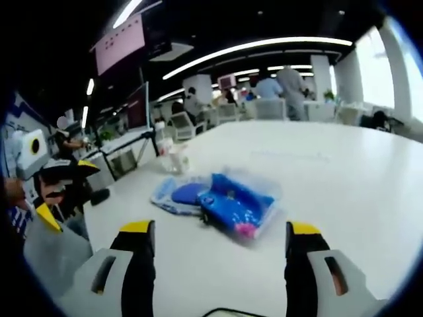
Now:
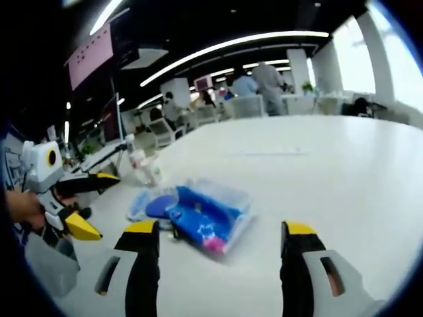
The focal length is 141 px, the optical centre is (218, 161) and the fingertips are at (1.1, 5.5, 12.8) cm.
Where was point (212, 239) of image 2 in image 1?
[244, 224]
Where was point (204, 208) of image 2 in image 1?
[237, 195]
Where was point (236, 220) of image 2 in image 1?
[269, 207]
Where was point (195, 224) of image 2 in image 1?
[227, 210]
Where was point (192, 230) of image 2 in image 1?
[224, 215]
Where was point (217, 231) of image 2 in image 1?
[249, 217]
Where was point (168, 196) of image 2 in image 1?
[197, 184]
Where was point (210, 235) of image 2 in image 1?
[242, 220]
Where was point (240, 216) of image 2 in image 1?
[272, 204]
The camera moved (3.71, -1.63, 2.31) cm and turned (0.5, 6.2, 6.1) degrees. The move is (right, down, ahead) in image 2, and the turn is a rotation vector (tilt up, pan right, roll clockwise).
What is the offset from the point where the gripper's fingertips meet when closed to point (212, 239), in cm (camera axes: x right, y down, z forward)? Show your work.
Match in image 1: (244, 224)
Lens distortion: too large to triangulate
Estimated depth ≈ 17.6 cm
Right of the camera ≈ -0.8 cm
Down from the camera ≈ 10.9 cm
From the fingertips = (right, down, depth) − fingertips = (-0.8, 10.9, 17.6) − (1.1, 5.5, 12.8) = (-1.9, 5.4, 4.8) cm
Would the fingertips close on that exact spot? no
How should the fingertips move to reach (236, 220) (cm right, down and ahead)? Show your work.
Match in image 1: (269, 207)
Lens distortion: too large to triangulate
Estimated depth ≈ 17.4 cm
Right of the camera ≈ 2.5 cm
Down from the camera ≈ 7.8 cm
From the fingertips = (right, down, depth) − fingertips = (2.5, 7.8, 17.4) − (1.1, 5.5, 12.8) = (1.4, 2.3, 4.6) cm
Would the fingertips close on that exact spot? no
